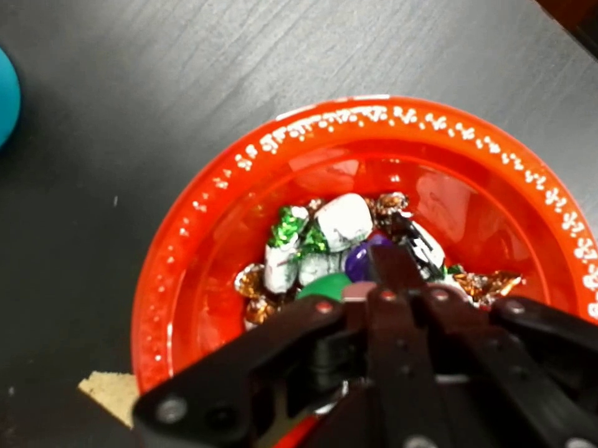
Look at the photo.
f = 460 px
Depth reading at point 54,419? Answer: 213mm
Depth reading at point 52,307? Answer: 209mm
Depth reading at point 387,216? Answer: 186mm
